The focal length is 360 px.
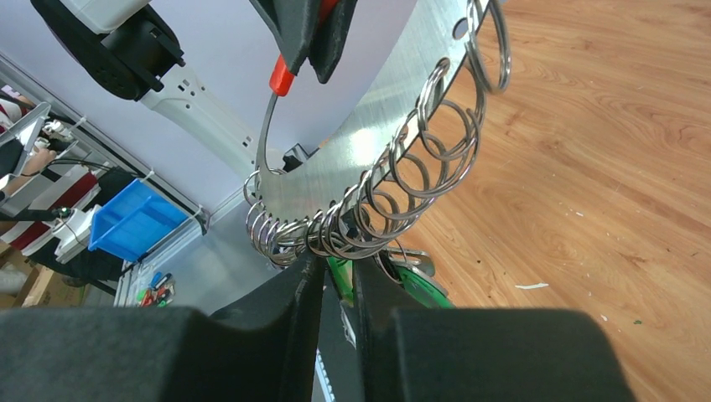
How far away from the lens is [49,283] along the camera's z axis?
273.3cm

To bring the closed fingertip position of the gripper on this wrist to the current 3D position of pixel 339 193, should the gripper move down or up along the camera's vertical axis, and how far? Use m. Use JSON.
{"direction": "up", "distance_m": 0.021}

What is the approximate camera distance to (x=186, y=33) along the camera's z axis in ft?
2.225

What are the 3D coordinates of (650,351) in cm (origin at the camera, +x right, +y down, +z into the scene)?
(26.0, 13.3, 31.2)

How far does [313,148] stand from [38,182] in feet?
1.854

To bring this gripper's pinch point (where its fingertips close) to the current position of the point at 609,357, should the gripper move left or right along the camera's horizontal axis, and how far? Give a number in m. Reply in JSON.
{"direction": "right", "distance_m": 0.029}

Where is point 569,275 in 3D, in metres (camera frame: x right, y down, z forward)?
(0.233, 0.082, 0.383)

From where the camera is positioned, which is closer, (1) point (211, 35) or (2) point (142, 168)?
(1) point (211, 35)

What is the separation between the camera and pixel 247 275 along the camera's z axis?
66.9 cm

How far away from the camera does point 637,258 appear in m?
0.360

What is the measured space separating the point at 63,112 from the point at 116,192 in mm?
900

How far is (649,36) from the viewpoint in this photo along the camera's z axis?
531 mm

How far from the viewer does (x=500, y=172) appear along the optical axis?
51.8cm

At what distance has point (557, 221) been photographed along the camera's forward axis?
42.7 centimetres

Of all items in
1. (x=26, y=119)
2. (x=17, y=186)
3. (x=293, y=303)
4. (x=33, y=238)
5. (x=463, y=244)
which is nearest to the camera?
(x=293, y=303)

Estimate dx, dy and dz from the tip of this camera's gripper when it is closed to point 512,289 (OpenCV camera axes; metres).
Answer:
(0.187, 0.083, 0.257)

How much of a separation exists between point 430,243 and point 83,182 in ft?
4.916

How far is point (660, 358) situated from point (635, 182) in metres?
0.196

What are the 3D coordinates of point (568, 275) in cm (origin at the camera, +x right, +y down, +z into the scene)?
(23.1, 8.3, 38.4)

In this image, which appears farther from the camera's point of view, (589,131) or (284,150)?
(284,150)

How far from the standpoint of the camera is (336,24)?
0.123 meters

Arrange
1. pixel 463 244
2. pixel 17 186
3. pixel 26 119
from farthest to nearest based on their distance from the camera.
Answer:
pixel 17 186 > pixel 26 119 > pixel 463 244

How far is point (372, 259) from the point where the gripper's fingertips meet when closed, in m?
0.031

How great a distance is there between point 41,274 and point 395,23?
3.522 meters

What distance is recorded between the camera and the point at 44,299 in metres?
2.653

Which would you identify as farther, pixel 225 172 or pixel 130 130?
pixel 225 172

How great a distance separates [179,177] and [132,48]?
0.459 m
